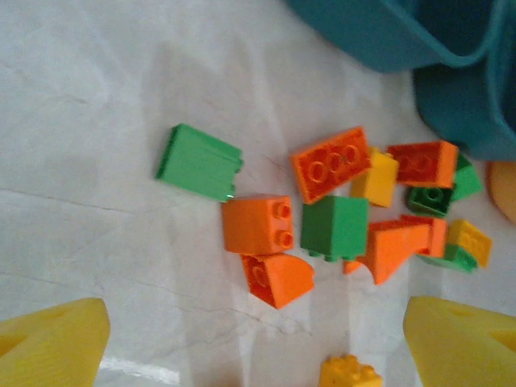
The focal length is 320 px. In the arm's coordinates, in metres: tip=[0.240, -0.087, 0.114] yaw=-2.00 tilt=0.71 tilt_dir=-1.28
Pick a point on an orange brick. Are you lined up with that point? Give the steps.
Orange brick: at (326, 164)
Where the gripper would land if lowered straight down: (159, 257)
Error right in the picture: about 0.102 m
Error up in the picture: about 0.052 m
Picture right, in the arm's axes = (cos(yaw), sin(yaw)) = (cos(-2.00), sin(-2.00)) = (-0.416, -0.909)
Picture up, in the arm's axes = (-sin(yaw), cos(yaw)) = (0.909, -0.416)
Move = error right * picture right + error up * picture up = 0.102 * (-0.416, -0.909) + 0.052 * (0.909, -0.416) = (0.005, -0.114) m
New position = tip + move = (0.240, -0.087) + (0.005, -0.114) = (0.245, -0.201) m
Length of the move = sqrt(0.005^2 + (-0.114)^2) = 0.114 m
Lined up (within 0.02 m)? 0.114 >= 0.02, so no
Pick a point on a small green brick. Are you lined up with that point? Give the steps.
Small green brick: at (457, 258)
Where the gripper would land if lowered straight down: (159, 257)
Error right in the picture: about 0.235 m
Error up in the picture: about -0.022 m
Picture right, in the arm's axes = (cos(yaw), sin(yaw)) = (cos(-2.00), sin(-2.00)) = (-0.416, -0.909)
Picture up, in the arm's axes = (-sin(yaw), cos(yaw)) = (0.909, -0.416)
Move = error right * picture right + error up * picture up = 0.235 * (-0.416, -0.909) + (-0.022) * (0.909, -0.416) = (-0.118, -0.204) m
New position = tip + move = (0.240, -0.087) + (-0.118, -0.204) = (0.122, -0.291) m
Length of the move = sqrt((-0.118)^2 + (-0.204)^2) = 0.236 m
Lined up (within 0.02 m)? 0.236 >= 0.02, so no
